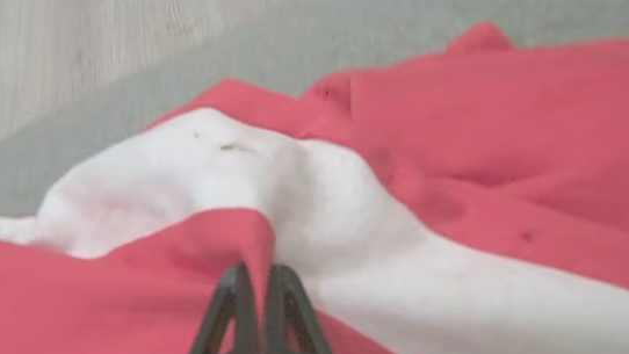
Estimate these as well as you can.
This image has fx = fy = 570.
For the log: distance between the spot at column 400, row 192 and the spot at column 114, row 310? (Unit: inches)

About 2.9in

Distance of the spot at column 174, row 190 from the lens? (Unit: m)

About 0.143m

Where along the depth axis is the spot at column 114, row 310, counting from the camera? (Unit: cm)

About 12.7cm

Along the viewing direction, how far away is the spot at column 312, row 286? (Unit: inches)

About 4.9in

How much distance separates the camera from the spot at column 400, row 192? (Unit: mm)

About 143mm

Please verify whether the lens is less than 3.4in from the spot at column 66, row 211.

No

